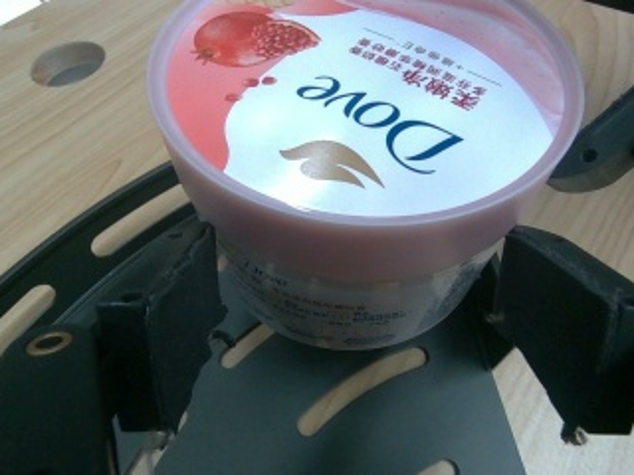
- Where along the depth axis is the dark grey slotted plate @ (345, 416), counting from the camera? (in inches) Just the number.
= 6.2
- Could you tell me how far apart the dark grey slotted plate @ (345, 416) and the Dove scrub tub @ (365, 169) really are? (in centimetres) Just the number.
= 11.6
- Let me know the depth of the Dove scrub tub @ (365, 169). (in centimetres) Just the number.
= 7.1
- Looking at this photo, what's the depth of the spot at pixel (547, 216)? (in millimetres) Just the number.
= 204
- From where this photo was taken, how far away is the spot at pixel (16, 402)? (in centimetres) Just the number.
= 5.4
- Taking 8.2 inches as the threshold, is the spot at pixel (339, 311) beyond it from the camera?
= no
